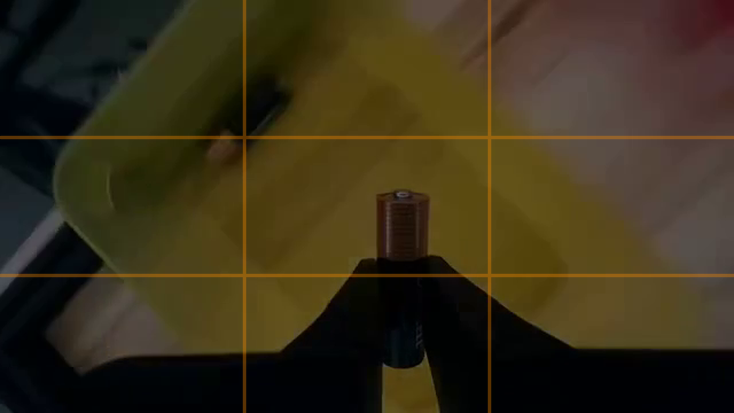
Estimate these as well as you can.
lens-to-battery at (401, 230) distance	10 cm
